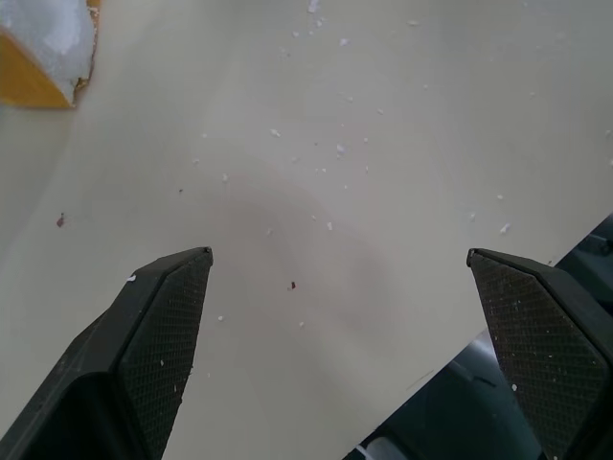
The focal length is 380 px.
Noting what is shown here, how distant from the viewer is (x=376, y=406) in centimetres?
17.8

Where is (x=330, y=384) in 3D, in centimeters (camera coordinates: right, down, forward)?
(1.1, 7.2, 17.7)

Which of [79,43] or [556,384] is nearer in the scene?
[556,384]

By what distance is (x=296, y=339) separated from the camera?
0.592 feet

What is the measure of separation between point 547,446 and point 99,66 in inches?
10.49

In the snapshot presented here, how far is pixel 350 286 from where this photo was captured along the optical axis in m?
0.192

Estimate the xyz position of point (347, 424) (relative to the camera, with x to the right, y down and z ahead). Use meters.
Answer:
(0.019, 0.089, 0.174)

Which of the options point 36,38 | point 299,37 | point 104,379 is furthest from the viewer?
point 299,37

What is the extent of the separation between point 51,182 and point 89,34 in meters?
0.096

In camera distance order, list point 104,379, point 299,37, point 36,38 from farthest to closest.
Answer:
point 299,37
point 36,38
point 104,379

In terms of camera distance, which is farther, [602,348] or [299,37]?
[299,37]

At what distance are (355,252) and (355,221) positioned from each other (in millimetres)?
17

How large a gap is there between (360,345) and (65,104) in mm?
209

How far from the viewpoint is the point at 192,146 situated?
206mm

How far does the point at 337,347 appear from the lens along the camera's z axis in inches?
7.20

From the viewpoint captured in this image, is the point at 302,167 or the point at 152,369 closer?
the point at 152,369

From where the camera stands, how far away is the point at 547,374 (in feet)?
0.231

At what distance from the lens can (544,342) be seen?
0.234 feet

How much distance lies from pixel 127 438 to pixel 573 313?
0.079 meters

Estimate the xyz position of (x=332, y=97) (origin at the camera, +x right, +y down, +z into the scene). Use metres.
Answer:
(0.015, -0.079, 0.221)

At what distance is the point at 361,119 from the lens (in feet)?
0.717

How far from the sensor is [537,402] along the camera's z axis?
2.88 inches

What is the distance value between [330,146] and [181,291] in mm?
149
